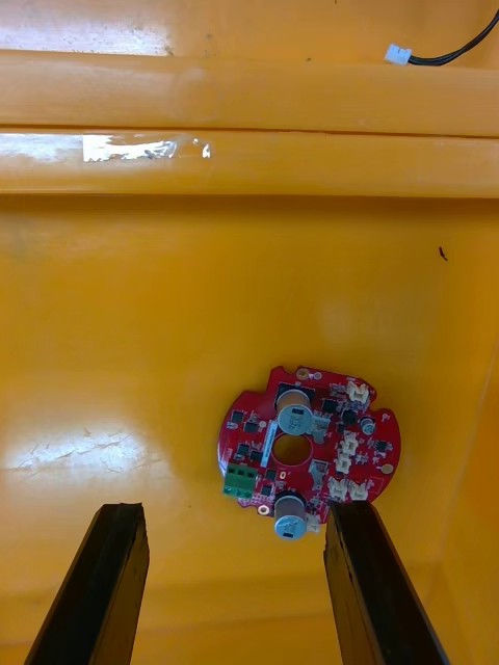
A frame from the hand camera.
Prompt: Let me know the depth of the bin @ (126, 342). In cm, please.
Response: approximately 18.7 cm

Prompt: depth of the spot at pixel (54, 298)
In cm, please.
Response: approximately 17.6 cm

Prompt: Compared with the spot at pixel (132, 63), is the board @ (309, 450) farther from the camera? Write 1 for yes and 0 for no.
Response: 1

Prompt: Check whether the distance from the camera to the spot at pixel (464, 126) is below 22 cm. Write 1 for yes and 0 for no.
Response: 1

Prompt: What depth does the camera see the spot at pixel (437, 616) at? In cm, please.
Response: approximately 26.2 cm

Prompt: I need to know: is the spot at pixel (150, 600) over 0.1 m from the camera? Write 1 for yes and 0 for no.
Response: 1

